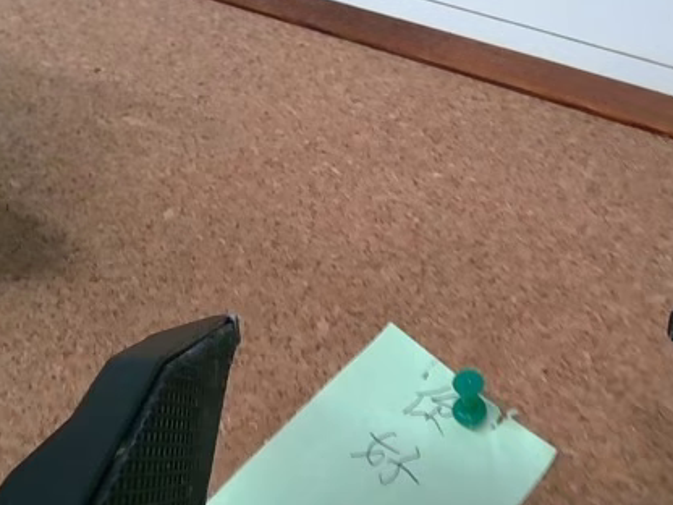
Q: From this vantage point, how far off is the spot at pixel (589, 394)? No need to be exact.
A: 0.14 meters
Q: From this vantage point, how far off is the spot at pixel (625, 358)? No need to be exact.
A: 0.15 meters
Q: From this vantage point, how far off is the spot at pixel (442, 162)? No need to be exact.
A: 0.19 meters
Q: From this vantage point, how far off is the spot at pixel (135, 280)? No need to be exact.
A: 0.18 meters
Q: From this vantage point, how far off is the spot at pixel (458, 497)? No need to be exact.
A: 0.13 meters
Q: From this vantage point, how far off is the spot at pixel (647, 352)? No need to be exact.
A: 0.15 meters
